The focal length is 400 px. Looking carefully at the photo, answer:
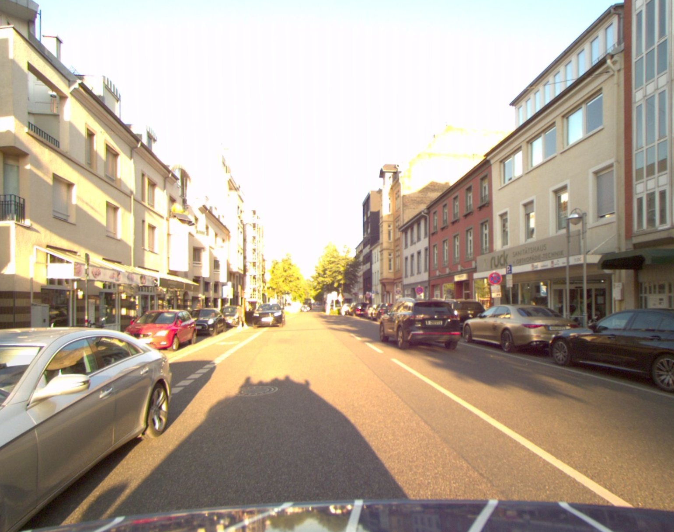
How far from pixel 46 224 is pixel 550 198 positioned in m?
20.0

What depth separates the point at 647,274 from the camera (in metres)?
12.0

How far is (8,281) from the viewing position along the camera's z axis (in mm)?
13336

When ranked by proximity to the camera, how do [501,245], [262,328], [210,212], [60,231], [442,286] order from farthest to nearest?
[210,212] > [442,286] > [262,328] > [501,245] > [60,231]

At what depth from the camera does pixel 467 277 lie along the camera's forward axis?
2586 centimetres

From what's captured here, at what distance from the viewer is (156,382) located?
16.2ft

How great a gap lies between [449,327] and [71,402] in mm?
9659

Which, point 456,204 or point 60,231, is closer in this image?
point 60,231

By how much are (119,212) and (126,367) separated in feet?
62.6

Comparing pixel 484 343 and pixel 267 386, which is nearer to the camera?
pixel 267 386

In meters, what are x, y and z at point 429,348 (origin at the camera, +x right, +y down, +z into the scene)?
(3.27, 2.91, 13.56)

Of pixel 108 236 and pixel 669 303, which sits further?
pixel 108 236

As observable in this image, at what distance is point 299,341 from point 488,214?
45.4ft

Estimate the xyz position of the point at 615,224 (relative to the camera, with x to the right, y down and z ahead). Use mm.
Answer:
(9682, -1427, 13410)

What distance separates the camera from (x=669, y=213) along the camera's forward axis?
35.6 ft

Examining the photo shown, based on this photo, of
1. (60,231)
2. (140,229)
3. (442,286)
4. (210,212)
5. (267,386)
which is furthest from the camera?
(210,212)

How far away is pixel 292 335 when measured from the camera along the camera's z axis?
20.1 metres

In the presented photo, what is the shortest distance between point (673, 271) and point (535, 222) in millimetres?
7545

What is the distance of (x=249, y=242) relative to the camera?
211ft

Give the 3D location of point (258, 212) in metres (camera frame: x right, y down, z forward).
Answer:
(-12.26, -8.43, 65.99)

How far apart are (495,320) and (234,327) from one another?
1973 cm

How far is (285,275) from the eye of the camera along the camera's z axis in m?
64.7

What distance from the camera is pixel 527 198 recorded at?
19.1 metres
